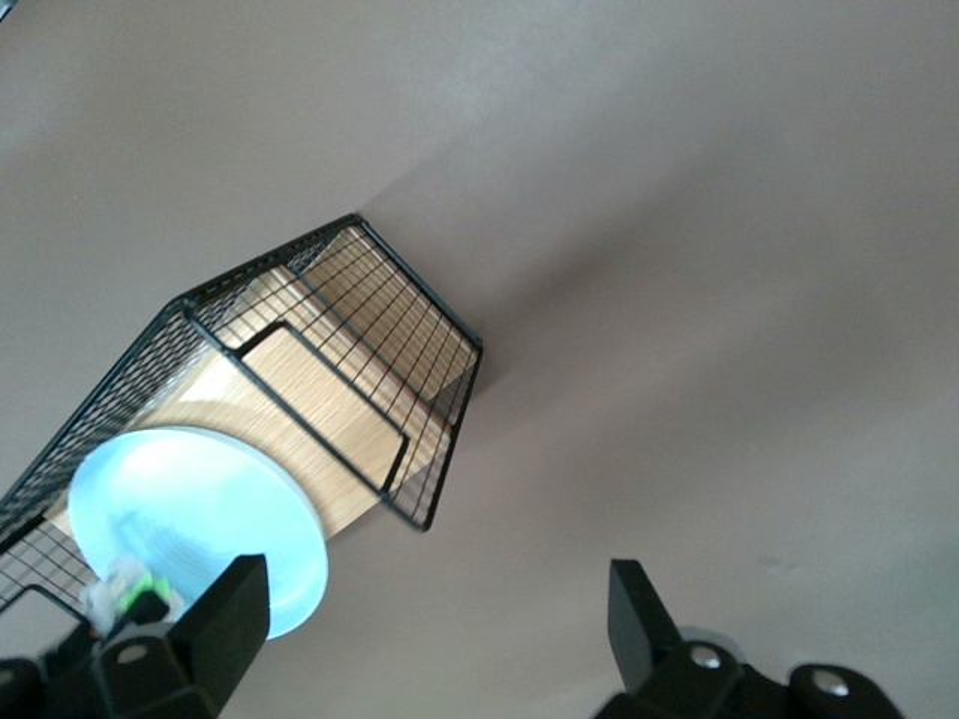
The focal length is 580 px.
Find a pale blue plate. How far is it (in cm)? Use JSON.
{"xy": [177, 498], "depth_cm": 40.1}
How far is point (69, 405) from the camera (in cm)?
58.4
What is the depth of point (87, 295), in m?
0.531
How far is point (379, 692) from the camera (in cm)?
71.4
